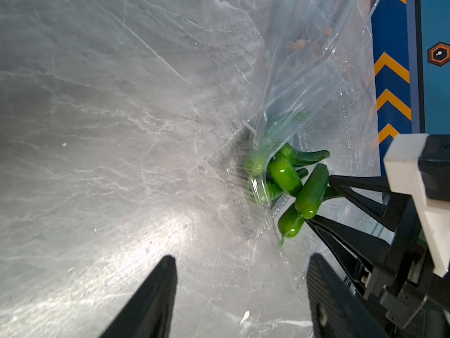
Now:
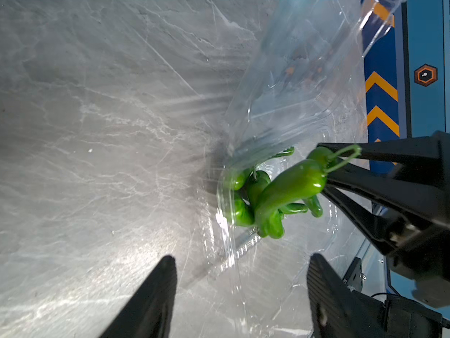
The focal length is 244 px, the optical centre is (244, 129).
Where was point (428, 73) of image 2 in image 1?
[443, 52]
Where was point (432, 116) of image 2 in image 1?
[446, 99]
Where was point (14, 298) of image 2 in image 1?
out of view
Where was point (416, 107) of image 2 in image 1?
[429, 89]
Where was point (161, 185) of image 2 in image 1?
[147, 179]
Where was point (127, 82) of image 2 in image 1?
[103, 69]
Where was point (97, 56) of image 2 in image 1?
[67, 40]
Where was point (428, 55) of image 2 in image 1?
[443, 32]
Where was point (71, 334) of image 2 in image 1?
[53, 336]
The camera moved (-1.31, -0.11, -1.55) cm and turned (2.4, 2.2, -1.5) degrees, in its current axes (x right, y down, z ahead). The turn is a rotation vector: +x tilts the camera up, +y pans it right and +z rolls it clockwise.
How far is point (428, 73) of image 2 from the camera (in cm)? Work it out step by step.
In image 1: (443, 52)
Lens distortion: small
With the camera's turn undone = (443, 52) rotated by (-2.4, -2.2, 1.5) degrees = (427, 70)
Parallax in y = 70 - 73 = -3 px, too small to triangulate
Estimated depth ~ 55.0 cm
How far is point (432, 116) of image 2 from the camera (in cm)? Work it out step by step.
In image 1: (446, 99)
Lens distortion: small
With the camera's turn undone = (446, 99) rotated by (-2.4, -2.2, 1.5) degrees = (431, 115)
Parallax in x = 431 - 432 = -1 px, too small to triangulate
Estimated depth ~ 56.1 cm
